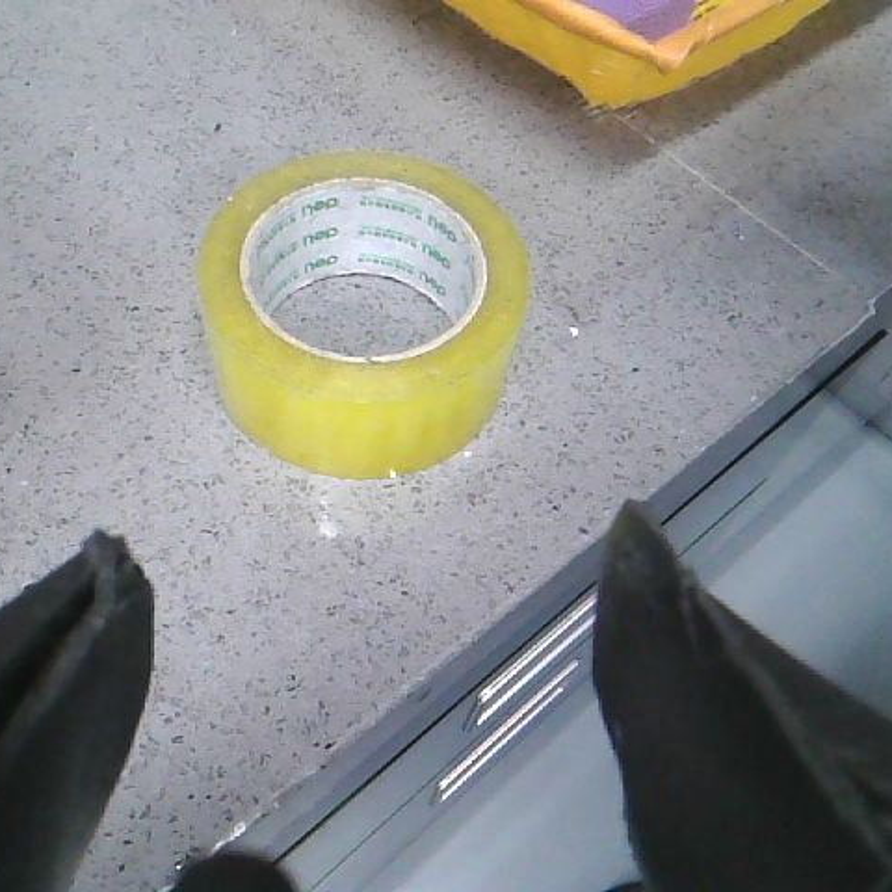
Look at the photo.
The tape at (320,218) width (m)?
around 0.102 meters
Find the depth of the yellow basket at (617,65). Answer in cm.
around 35.5 centimeters
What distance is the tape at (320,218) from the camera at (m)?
around 0.336 meters
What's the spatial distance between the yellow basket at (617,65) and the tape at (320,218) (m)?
around 0.131 meters
